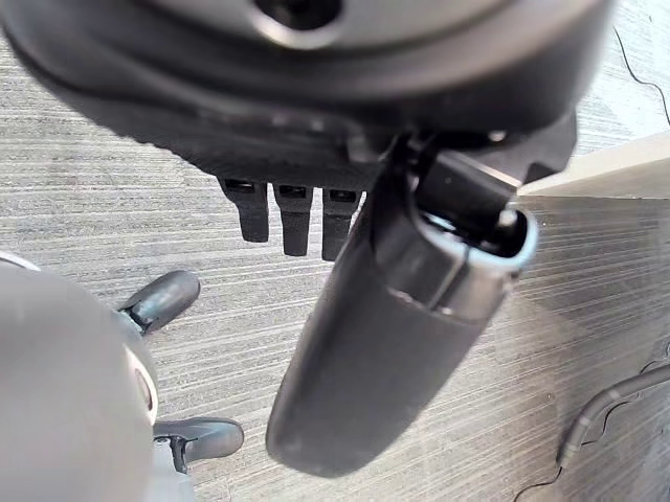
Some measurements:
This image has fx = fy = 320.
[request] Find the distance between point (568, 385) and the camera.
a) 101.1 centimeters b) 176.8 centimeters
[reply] a
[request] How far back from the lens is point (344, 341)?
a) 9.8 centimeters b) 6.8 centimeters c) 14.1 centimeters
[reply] b
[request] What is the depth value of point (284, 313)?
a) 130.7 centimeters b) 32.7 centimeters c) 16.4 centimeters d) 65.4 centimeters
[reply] d
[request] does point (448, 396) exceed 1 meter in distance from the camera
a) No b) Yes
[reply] a
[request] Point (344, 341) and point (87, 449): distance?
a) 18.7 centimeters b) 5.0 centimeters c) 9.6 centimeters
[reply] a
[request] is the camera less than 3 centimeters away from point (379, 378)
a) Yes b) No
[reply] b
